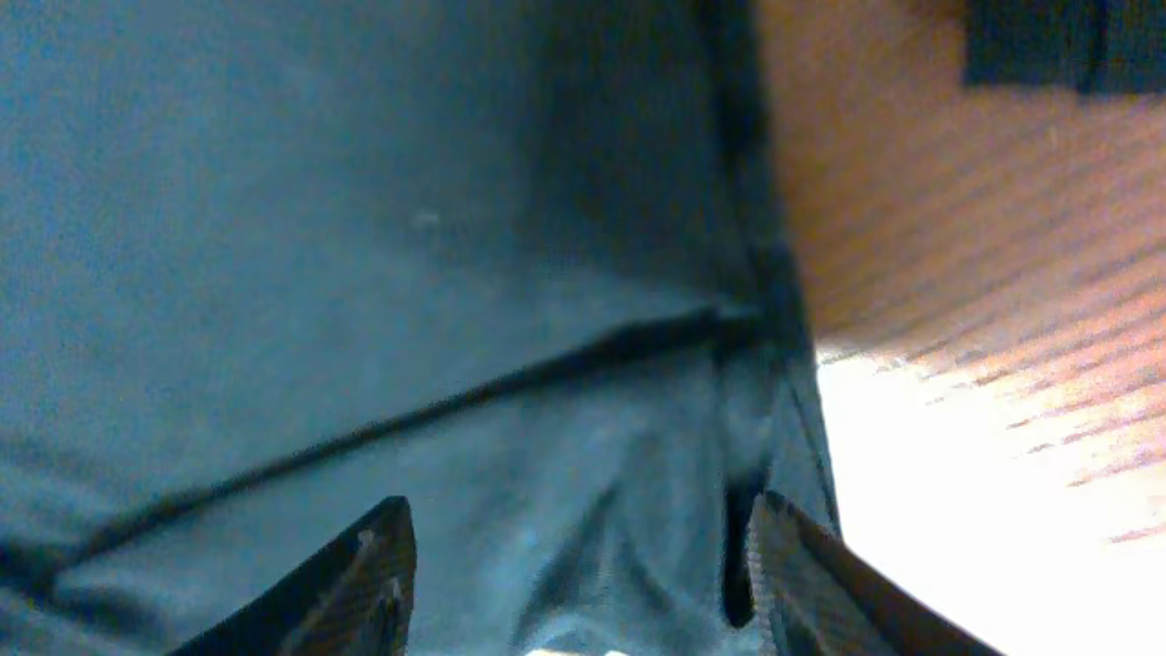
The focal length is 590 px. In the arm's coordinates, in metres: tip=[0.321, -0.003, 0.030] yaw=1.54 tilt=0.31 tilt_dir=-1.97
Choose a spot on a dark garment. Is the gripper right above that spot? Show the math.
Dark garment: pixel (1083, 44)
Going straight down, the gripper lands at: (630, 425)
Error right in the picture ≈ 0.060 m
Error up in the picture ≈ 0.073 m
Picture right, in the arm's axes = (cos(yaw), sin(yaw)) = (cos(1.54), sin(1.54)) = (0.031, 1.000)
Picture up, in the arm's axes = (-sin(yaw), cos(yaw)) = (-1.000, 0.031)
Move = error right * picture right + error up * picture up = 0.060 * (0.031, 1.000) + 0.073 * (-1.000, 0.031) = (-0.071, 0.062) m
Target = tip + move = (0.321, -0.003) + (-0.071, 0.062) = (0.250, 0.059) m
Length of the move = sqrt((-0.071)^2 + 0.062^2) = 0.094 m
Lined up (within 0.02 m)? 0.094 >= 0.02, so no
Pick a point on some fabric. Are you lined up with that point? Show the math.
Fabric: pixel (354, 199)
Going straight down, the gripper lands at: (630, 425)
Error right in the picture ≈ -0.067 m
Error up in the picture ≈ 0.048 m
Picture right, in the arm's axes = (cos(yaw), sin(yaw)) = (cos(1.54), sin(1.54)) = (0.031, 1.000)
Picture up, in the arm's axes = (-sin(yaw), cos(yaw)) = (-1.000, 0.031)
Move = error right * picture right + error up * picture up = -0.067 * (0.031, 1.000) + 0.048 * (-1.000, 0.031) = (-0.050, -0.066) m
Target = tip + move = (0.321, -0.003) + (-0.050, -0.066) = (0.271, -0.069) m
Length of the move = sqrt((-0.050)^2 + (-0.066)^2) = 0.083 m
Lined up (within 0.02 m)? 0.083 >= 0.02, so no
